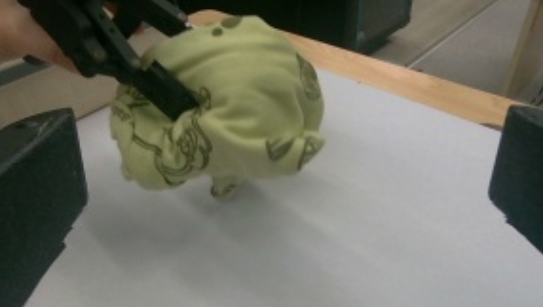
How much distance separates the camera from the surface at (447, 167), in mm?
377 mm.

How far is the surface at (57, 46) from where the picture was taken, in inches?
9.2 in.

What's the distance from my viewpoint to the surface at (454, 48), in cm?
204.9 cm.

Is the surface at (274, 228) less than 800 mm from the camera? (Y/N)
Y.

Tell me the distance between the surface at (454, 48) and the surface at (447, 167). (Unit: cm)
191.0 cm.

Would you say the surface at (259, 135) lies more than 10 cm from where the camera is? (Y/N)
Y.

